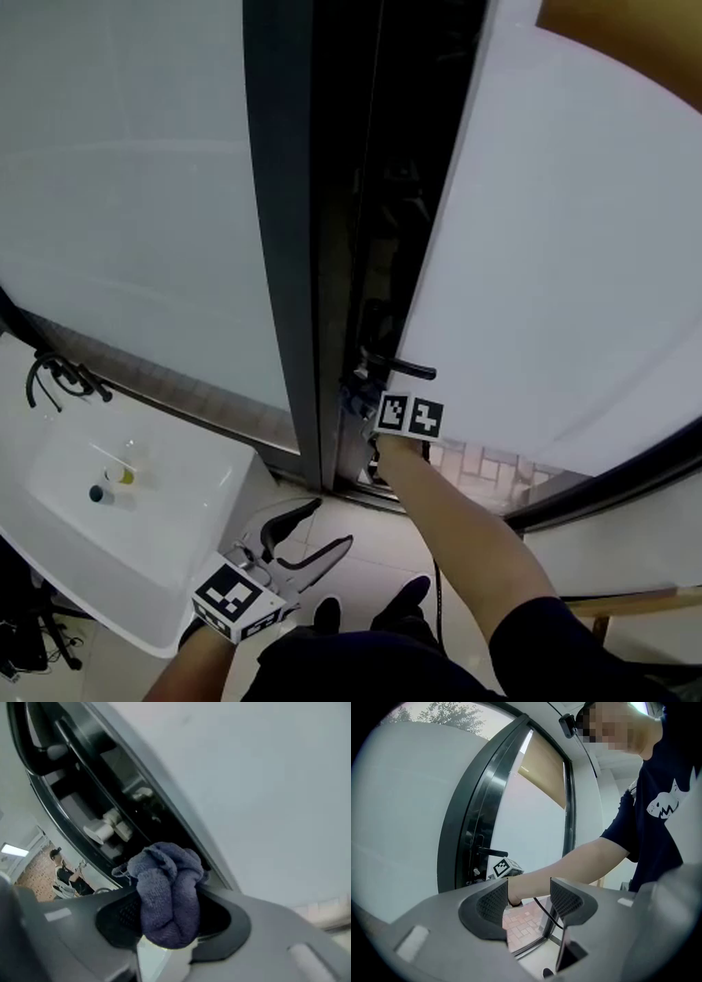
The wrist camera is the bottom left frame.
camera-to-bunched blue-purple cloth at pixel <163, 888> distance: 8.1 centimetres
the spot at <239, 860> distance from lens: 10.5 centimetres
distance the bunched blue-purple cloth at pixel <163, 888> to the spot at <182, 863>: 2.7 centimetres
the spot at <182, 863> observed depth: 9.4 centimetres
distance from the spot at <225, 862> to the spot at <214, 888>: 4.2 centimetres
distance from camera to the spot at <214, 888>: 8.5 centimetres
